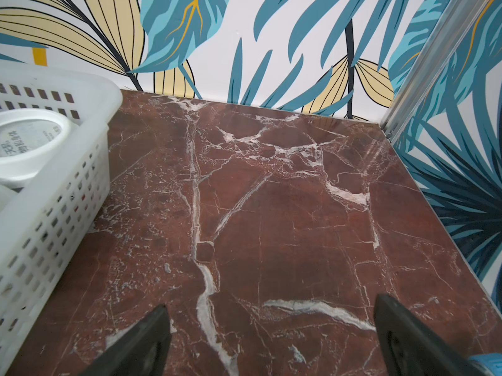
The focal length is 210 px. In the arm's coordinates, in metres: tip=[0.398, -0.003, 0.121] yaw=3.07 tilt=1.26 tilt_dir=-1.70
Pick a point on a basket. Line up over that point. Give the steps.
Basket: at (51, 89)
Spot straight below the gripper: (252, 352)
Error right in the picture ≈ -0.199 m
Error up in the picture ≈ 0.153 m
Picture right, in the arm's axes = (cos(yaw), sin(yaw)) = (cos(3.07), sin(3.07)) = (-0.997, 0.072)
Picture up, in the arm's axes = (-sin(yaw), cos(yaw)) = (-0.072, -0.997)
Move = error right × picture right + error up × picture up = -0.199 × (-0.997, 0.072) + 0.153 × (-0.072, -0.997) = (0.187, -0.167) m
Goal = tip + move = (0.398, -0.003) + (0.187, -0.167) = (0.585, -0.170) m
Length of the move = √(0.187² + (-0.167)²) = 0.251 m
Lined up to begin with (within 0.02 m)? 0.251 ≥ 0.02, so no
